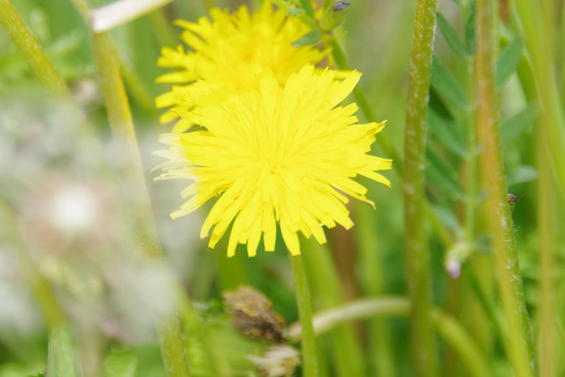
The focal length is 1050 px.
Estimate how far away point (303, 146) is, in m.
0.191
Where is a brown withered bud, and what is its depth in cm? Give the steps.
Position in the image: (254, 313)
Edges: (226, 292), (284, 339)
Apparent size = √((284 - 226)² + (339 - 292)²) = 75 px
Actual size ≈ 1.5 cm
Depth = focal length × actual size / apparent size = 1050 × 1.5 / 75 = 21.0 cm
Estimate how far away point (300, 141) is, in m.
0.190
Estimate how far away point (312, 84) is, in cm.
19.0
